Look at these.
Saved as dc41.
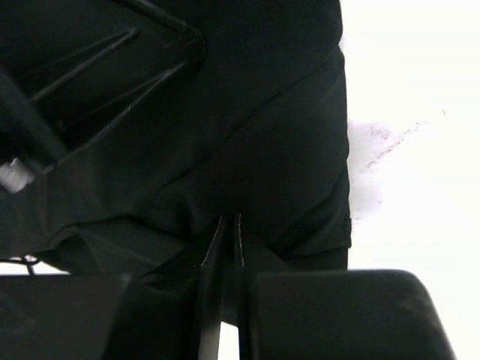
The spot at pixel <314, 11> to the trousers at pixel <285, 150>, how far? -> 0.066 m
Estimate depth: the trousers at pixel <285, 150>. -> 0.152 m
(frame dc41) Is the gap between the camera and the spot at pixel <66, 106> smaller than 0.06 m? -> No
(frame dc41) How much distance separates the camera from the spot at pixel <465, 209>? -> 0.159 m
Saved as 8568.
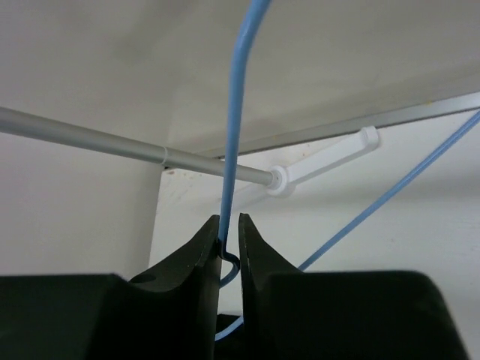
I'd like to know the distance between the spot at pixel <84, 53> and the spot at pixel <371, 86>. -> 0.359 m
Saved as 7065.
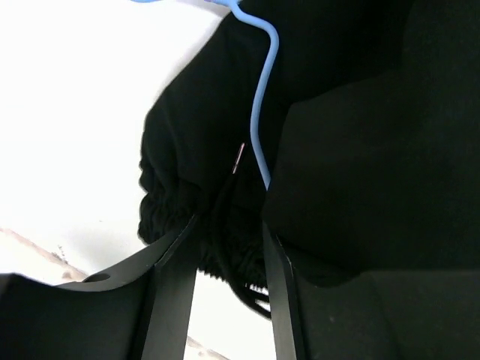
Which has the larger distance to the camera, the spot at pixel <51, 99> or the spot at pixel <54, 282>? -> The spot at pixel <54, 282>
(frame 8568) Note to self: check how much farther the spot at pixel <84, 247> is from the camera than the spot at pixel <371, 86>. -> 0.423 m
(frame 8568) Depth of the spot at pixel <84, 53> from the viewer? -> 0.366 m
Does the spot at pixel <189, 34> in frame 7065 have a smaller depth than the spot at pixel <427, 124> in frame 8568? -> Yes
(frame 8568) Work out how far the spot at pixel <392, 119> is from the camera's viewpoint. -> 0.425 m
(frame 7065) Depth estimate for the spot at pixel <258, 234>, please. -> 0.153 m
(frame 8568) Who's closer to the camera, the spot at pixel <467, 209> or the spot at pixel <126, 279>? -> The spot at pixel <467, 209>
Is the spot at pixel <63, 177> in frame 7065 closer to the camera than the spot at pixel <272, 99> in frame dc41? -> No
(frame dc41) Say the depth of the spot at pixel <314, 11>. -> 0.137 m
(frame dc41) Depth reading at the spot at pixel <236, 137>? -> 0.154 m
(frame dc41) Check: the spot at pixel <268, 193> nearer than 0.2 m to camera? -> Yes
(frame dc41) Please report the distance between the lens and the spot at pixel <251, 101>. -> 0.149 m
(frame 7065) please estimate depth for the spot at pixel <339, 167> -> 0.118 m
